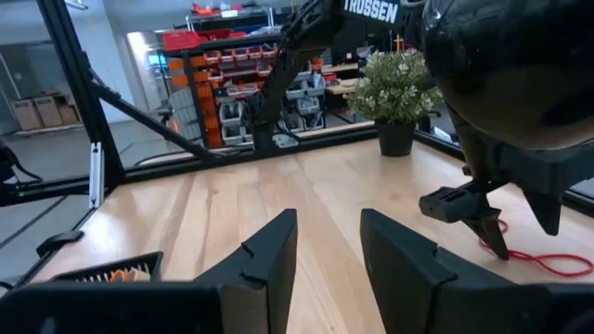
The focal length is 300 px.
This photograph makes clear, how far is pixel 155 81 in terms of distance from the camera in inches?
197.45

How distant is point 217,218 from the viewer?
1.653ft

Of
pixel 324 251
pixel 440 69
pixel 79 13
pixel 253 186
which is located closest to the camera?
pixel 440 69

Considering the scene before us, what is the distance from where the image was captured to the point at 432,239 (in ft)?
1.255

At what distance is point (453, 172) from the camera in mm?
556

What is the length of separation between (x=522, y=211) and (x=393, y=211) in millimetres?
172

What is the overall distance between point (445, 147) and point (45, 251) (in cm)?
76.6

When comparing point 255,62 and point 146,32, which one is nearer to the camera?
point 255,62

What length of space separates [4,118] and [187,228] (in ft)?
20.969

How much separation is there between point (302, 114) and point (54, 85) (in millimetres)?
4950

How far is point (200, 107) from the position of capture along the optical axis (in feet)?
8.280

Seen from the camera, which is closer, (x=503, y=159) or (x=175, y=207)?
(x=503, y=159)

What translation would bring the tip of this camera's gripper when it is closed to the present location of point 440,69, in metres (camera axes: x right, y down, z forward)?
(0.079, -0.081, 0.079)

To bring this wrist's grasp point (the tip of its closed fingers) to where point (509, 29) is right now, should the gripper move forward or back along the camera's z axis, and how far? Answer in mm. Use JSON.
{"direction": "forward", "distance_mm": 48}

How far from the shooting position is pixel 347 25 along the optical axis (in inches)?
17.01

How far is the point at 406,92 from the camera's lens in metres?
0.570

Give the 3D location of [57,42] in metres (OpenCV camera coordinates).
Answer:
(-0.478, -0.250, 0.589)

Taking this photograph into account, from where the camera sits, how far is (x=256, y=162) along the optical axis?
74.1 cm

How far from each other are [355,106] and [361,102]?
0.053ft

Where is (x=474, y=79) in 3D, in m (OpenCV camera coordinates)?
(0.103, -0.052, 0.174)

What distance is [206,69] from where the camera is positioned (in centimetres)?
241.7

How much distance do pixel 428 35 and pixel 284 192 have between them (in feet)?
1.342

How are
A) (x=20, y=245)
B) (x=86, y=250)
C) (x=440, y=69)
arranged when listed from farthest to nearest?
(x=20, y=245) → (x=86, y=250) → (x=440, y=69)

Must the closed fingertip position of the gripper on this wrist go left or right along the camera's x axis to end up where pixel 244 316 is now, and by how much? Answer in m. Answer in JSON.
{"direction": "left", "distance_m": 0.018}

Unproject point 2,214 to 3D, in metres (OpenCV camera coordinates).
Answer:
(-2.460, 0.382, 2.478)

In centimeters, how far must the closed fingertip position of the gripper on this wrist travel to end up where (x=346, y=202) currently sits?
39.9

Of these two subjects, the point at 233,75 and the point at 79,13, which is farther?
the point at 79,13
